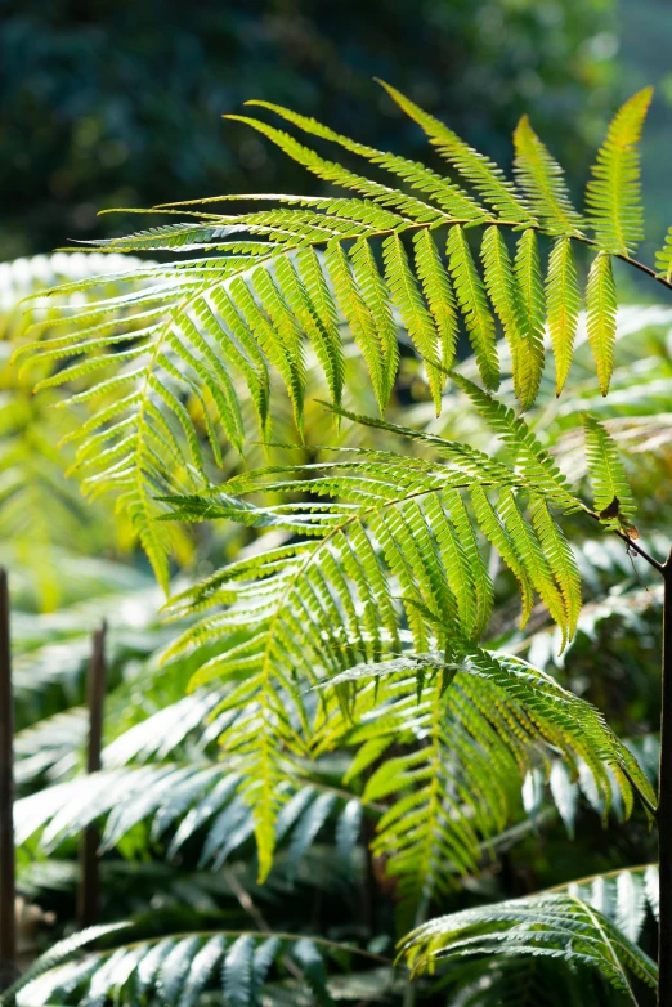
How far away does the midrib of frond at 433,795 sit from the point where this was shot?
1.74 metres.
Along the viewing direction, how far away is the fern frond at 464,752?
1.71 metres.
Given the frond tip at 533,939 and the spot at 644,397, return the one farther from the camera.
The spot at 644,397.
